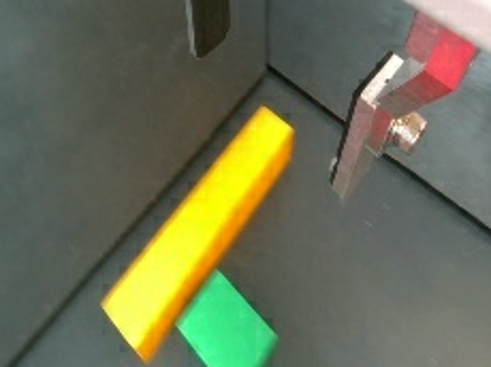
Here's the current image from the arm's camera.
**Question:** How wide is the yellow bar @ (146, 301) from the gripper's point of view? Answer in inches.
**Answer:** 1.9 inches.

